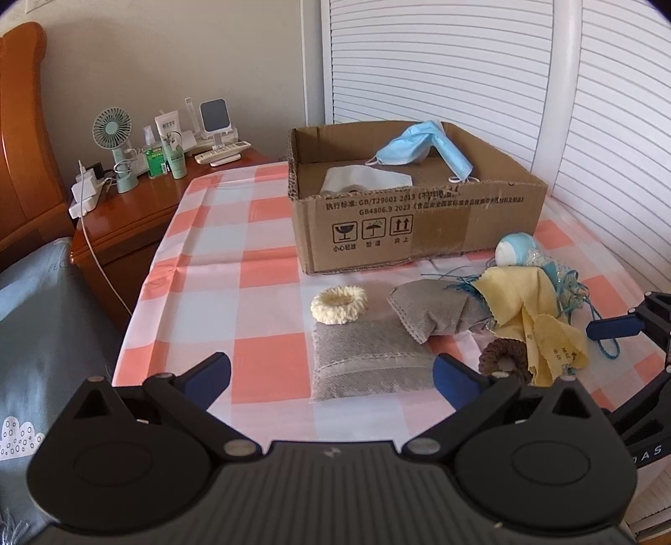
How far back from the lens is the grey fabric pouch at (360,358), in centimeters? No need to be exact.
It's 20 cm away.

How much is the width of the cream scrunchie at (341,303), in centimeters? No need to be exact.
That'd be about 4 cm.

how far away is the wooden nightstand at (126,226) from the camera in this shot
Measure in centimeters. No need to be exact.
Estimated at 49 cm.

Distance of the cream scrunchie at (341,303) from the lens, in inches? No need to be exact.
Roughly 10 in from the viewpoint.

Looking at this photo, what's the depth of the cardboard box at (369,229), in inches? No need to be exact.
I'd estimate 10 in.

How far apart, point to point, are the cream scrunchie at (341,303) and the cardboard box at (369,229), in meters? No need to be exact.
That's roughly 0.07 m.

